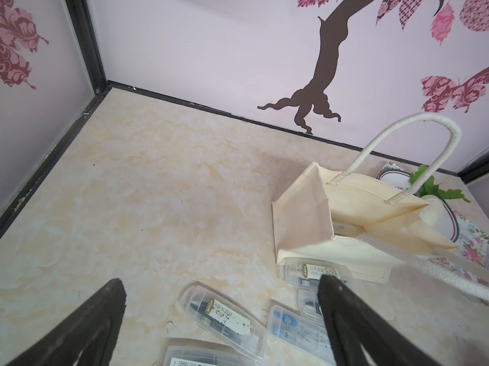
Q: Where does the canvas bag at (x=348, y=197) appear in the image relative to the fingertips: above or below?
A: Above
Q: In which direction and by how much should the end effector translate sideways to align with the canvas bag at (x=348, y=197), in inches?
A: Right by 9.9 inches
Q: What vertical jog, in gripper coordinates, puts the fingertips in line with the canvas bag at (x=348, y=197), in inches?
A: Down by 5.1 inches
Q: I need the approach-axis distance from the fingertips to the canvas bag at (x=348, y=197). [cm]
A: Approx. 27.6 centimetres
